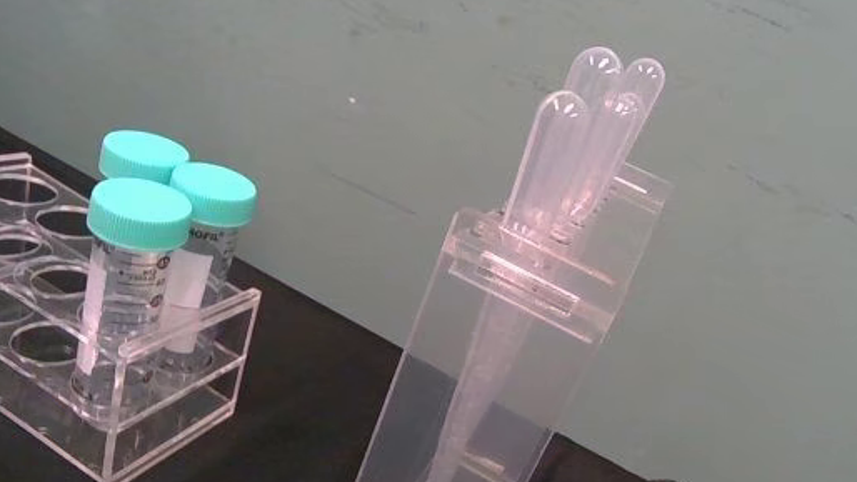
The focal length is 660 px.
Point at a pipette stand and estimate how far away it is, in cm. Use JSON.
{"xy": [516, 316], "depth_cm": 16.4}
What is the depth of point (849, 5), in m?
0.512
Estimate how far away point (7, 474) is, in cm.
26.1
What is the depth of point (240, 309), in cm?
29.5
